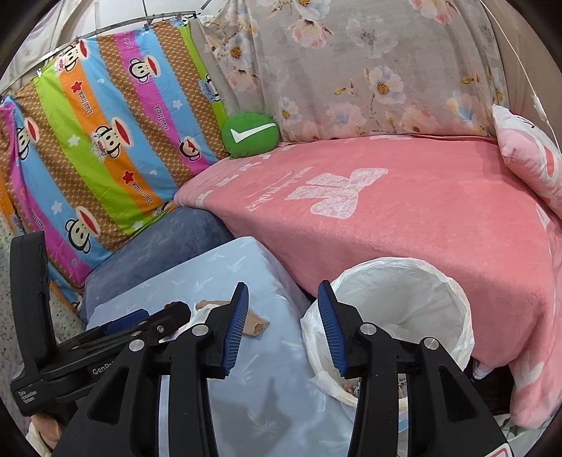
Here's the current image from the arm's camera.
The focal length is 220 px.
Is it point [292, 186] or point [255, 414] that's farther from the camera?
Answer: point [292, 186]
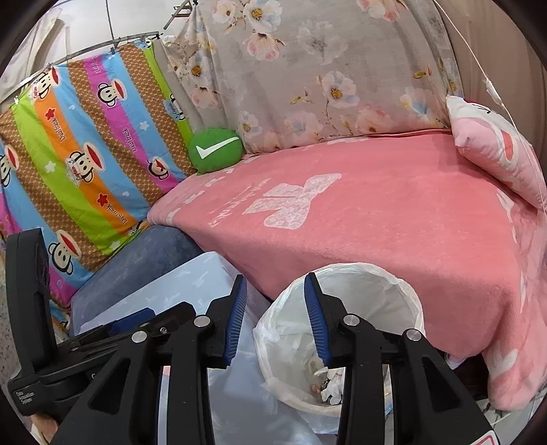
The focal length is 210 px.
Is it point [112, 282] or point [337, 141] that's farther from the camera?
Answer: point [337, 141]
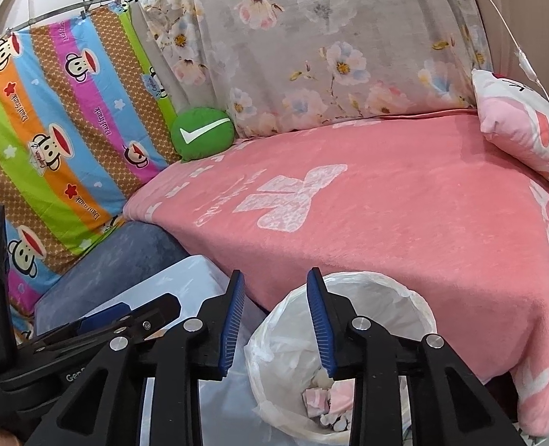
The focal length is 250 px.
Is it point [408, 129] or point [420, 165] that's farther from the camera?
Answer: point [408, 129]
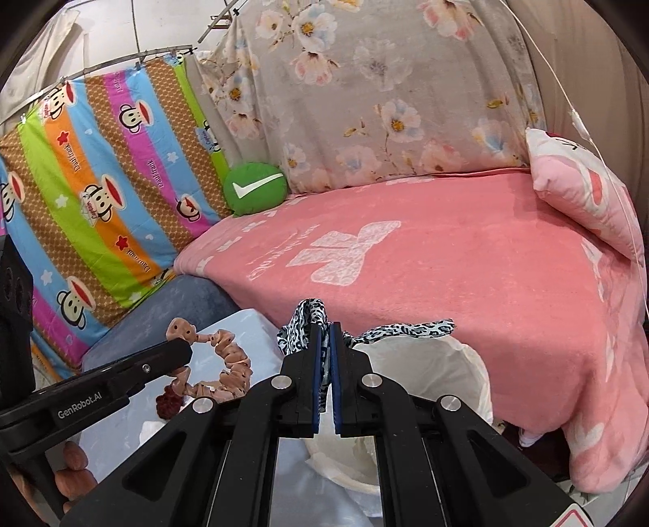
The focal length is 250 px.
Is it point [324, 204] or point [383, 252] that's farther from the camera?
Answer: point [324, 204]
